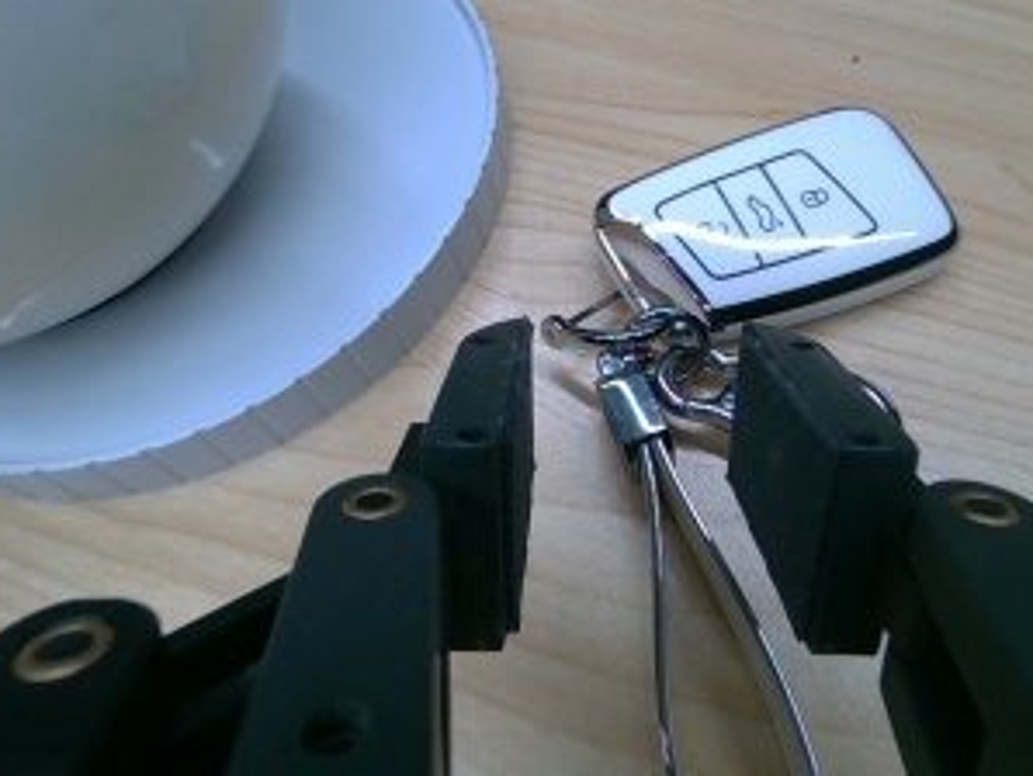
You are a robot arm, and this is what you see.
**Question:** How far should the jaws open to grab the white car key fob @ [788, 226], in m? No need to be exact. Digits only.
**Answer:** 0.04

